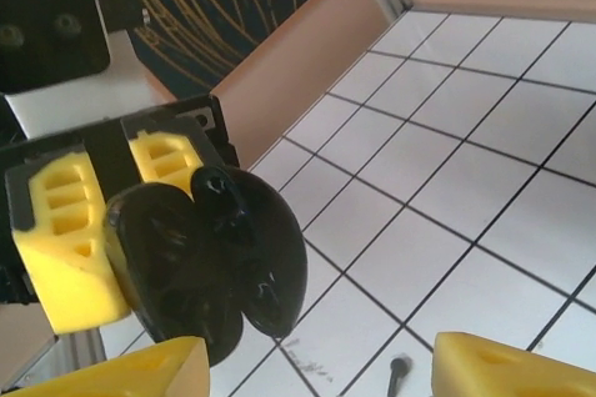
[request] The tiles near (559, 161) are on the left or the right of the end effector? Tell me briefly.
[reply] From what I can see, right.
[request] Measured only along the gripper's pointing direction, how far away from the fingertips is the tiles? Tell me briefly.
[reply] Around 355 millimetres to go.
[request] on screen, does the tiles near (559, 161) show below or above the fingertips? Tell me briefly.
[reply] In the image, the tiles near (559, 161) is above the fingertips.
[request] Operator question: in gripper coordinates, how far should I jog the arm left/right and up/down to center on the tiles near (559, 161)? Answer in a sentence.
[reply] Move the gripper 232 millimetres to the right and 120 millimetres down.
